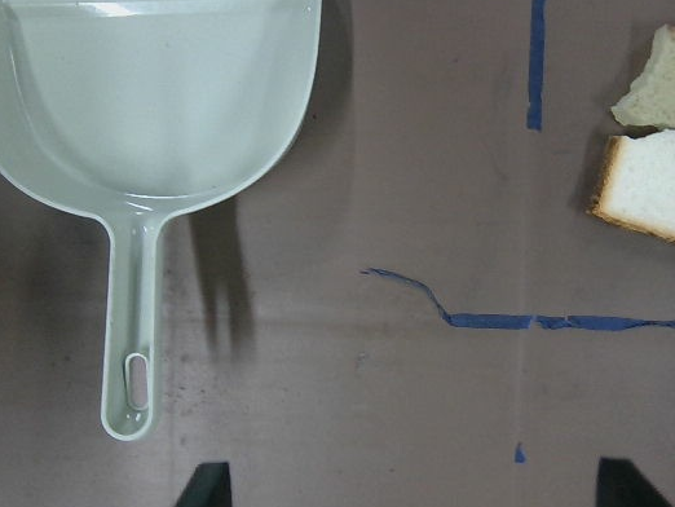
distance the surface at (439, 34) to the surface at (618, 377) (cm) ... 27
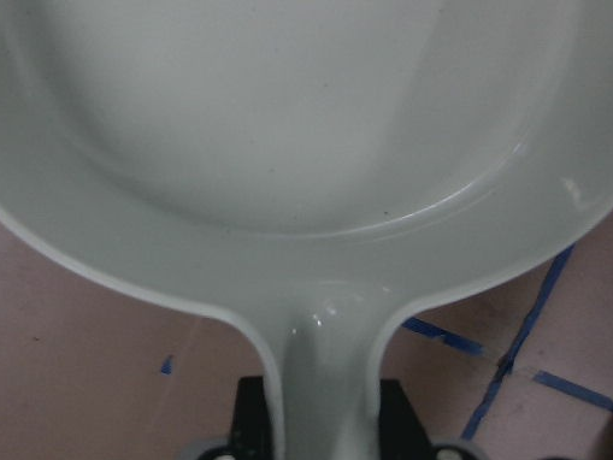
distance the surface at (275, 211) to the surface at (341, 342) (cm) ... 6
